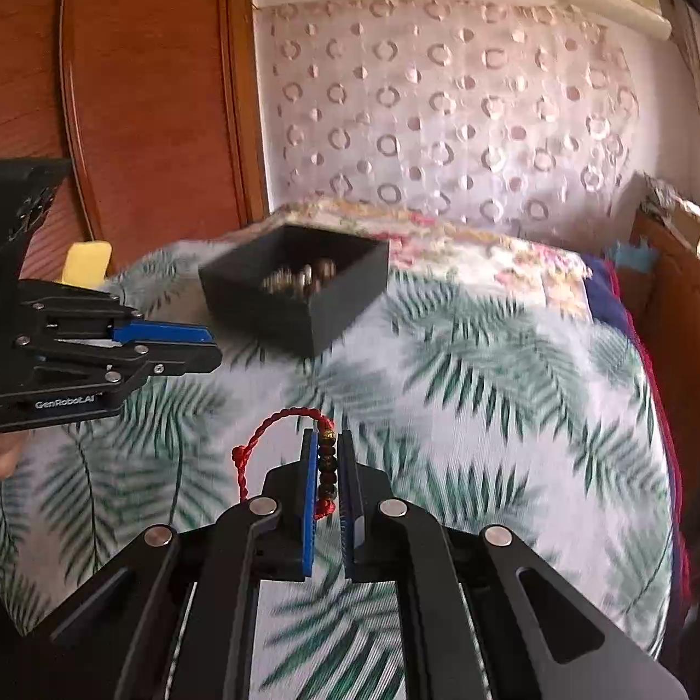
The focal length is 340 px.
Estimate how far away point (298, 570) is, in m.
0.065
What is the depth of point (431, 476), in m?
0.180
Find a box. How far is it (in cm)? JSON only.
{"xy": [302, 328], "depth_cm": 24.2}
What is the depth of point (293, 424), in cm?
21.7
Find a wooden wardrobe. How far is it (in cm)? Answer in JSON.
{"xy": [187, 113], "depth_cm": 88.9}
